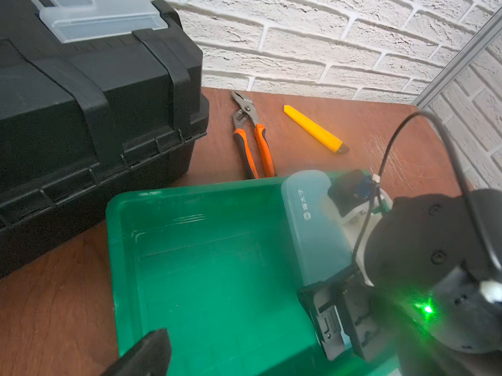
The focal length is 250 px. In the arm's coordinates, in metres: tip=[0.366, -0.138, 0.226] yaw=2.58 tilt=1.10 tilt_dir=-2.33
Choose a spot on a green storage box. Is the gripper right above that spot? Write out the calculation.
Green storage box: at (207, 279)
Going straight down, the gripper lands at: (212, 361)
Offset right in the picture ≈ -0.019 m
Offset up in the picture ≈ 0.077 m
Picture right, in the arm's axes = (cos(yaw), sin(yaw)) = (cos(2.58), sin(2.58)) = (-0.846, 0.533)
Picture up, in the arm's axes = (-sin(yaw), cos(yaw)) = (-0.533, -0.846)
Move = offset right × picture right + offset up × picture up = -0.019 × (-0.846, 0.533) + 0.077 × (-0.533, -0.846) = (-0.025, -0.075) m
Target = tip + move = (0.366, -0.138) + (-0.025, -0.075) = (0.341, -0.213) m
Length of the move = √((-0.025)² + (-0.075)²) = 0.079 m
Lined up (within 0.02 m)? 0.079 ≥ 0.02, so no
